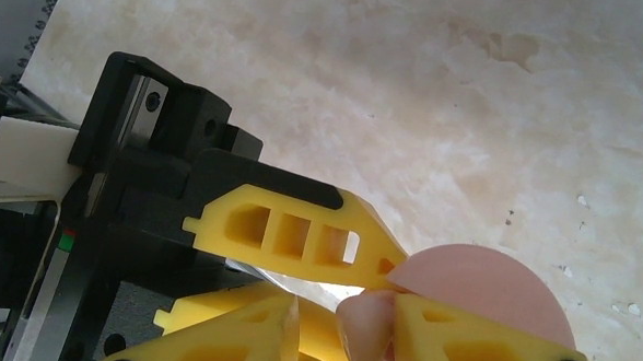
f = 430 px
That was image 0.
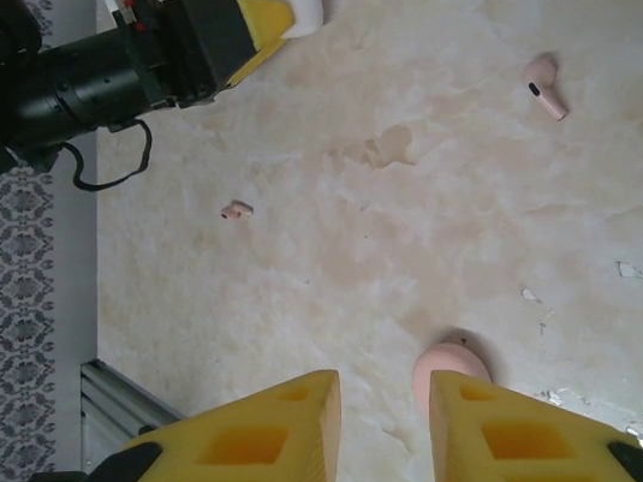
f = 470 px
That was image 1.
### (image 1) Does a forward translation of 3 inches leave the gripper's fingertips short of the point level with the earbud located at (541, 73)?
yes

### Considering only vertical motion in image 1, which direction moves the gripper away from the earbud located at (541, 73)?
down

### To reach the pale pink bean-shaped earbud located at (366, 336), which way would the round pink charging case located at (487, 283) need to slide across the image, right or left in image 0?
left

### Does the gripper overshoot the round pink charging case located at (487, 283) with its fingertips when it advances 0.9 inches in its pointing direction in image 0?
yes

